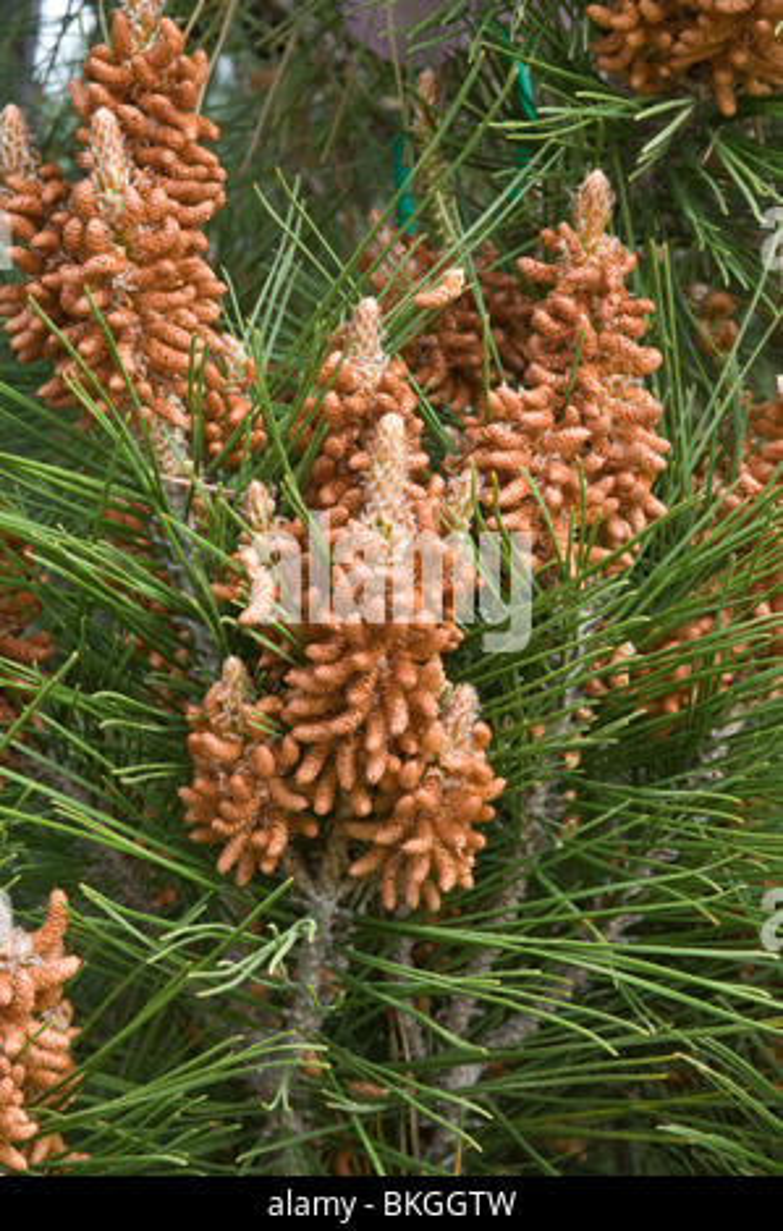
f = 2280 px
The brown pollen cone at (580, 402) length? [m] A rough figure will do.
The actual length of the brown pollen cone at (580, 402) is close to 0.08 metres.

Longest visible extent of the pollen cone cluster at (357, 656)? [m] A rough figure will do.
In real life, the pollen cone cluster at (357, 656) is about 0.11 metres long.

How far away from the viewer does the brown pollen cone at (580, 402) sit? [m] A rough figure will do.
The range from the camera to the brown pollen cone at (580, 402) is 0.49 metres.

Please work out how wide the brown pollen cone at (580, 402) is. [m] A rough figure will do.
For the brown pollen cone at (580, 402), the width is 0.04 metres.

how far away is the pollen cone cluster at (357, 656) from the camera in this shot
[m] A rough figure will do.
The camera is separated from the pollen cone cluster at (357, 656) by 0.44 metres.

